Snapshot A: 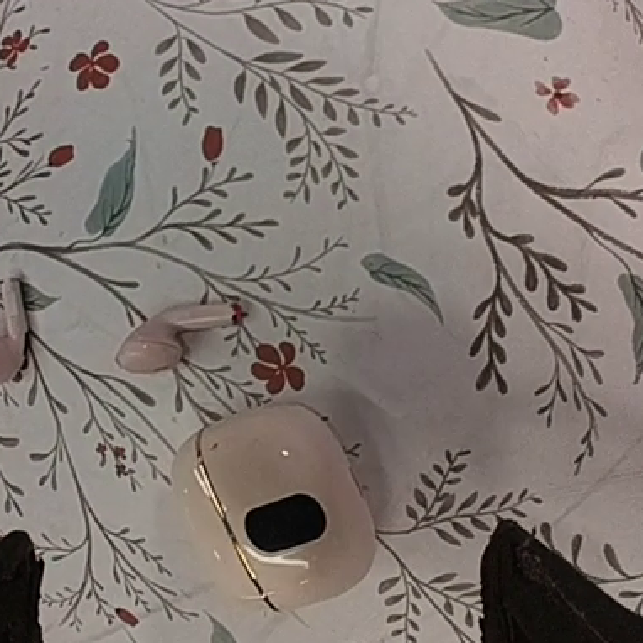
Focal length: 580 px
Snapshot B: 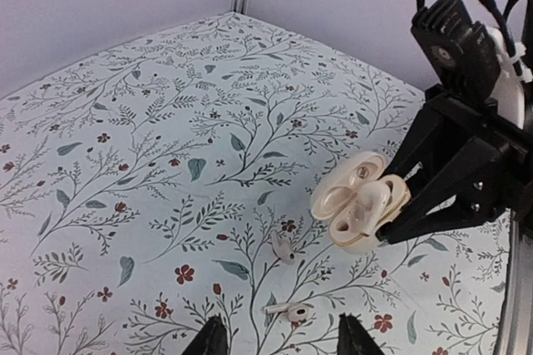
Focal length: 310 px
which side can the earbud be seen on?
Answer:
Right
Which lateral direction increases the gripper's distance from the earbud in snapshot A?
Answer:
Right
